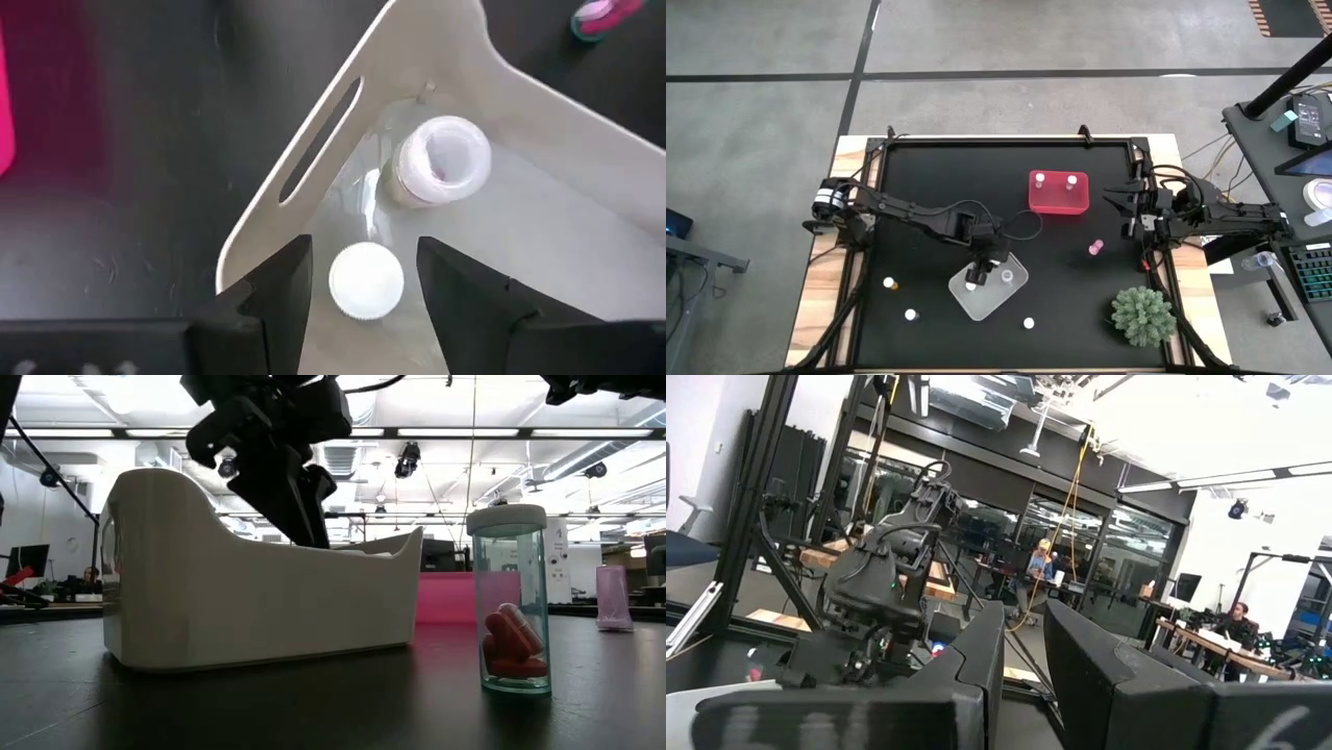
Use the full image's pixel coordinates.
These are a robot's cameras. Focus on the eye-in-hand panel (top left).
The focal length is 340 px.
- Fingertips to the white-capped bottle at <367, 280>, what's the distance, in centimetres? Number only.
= 1.8
